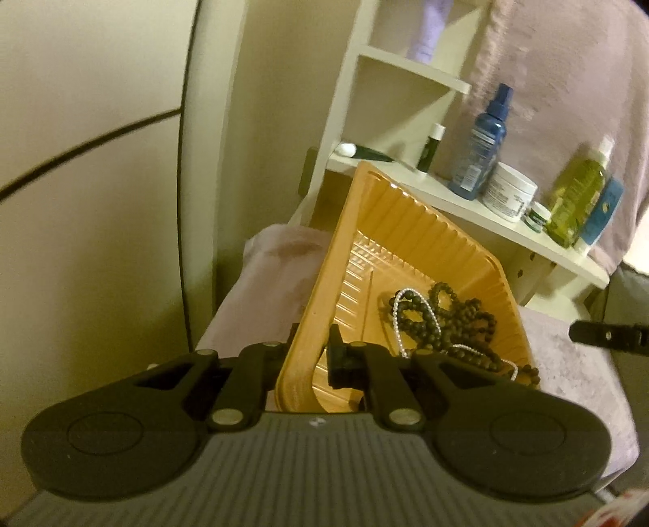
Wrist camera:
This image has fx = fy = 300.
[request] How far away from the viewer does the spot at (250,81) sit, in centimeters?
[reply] 36.3 cm
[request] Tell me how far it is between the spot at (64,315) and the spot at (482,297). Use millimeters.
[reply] 475 mm
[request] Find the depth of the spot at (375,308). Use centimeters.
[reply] 26.6 cm
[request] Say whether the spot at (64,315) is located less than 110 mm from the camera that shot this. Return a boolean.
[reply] false
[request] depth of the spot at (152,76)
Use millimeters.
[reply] 263 mm
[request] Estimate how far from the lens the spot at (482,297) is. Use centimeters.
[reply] 31.7 cm
